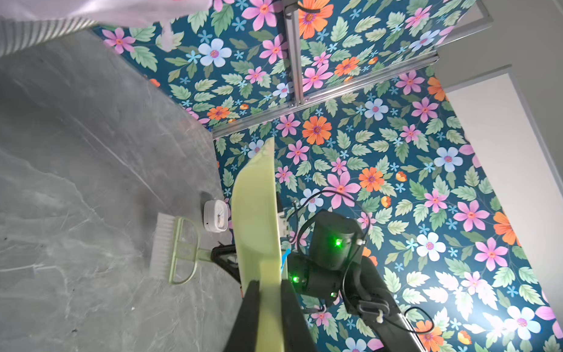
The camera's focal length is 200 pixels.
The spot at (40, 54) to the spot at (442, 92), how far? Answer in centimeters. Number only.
110.4
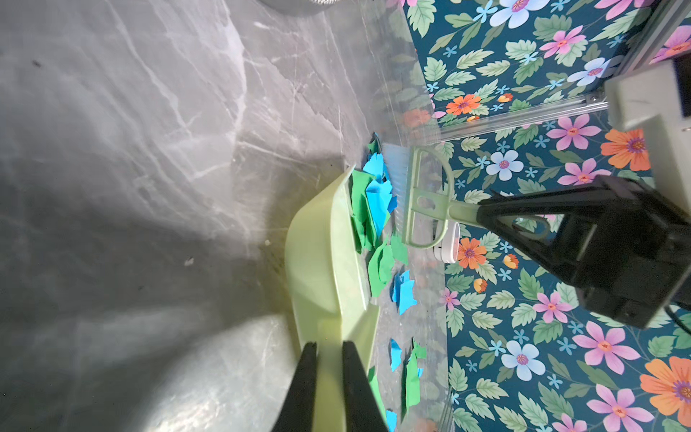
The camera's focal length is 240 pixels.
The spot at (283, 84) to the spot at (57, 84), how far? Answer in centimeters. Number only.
9.8
